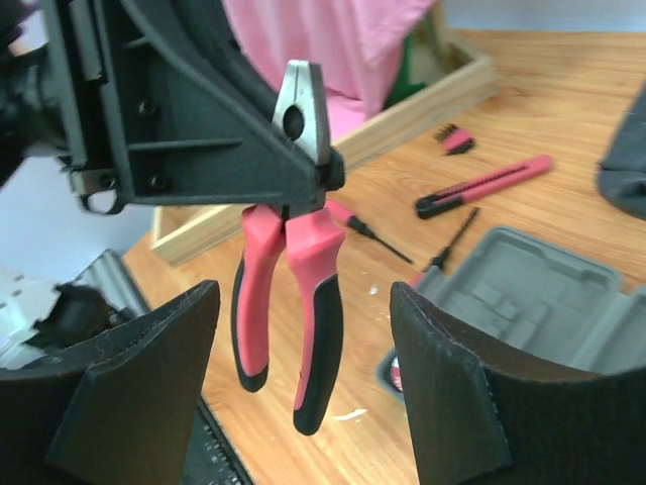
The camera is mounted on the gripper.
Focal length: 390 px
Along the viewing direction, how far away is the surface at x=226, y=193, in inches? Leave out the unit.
6.2
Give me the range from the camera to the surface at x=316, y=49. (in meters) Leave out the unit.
0.582
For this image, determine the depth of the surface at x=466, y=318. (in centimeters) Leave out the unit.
36.9
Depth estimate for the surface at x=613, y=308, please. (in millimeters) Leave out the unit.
310
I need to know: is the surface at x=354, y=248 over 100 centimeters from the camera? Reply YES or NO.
NO
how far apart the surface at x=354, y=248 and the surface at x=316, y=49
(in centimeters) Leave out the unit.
31.0
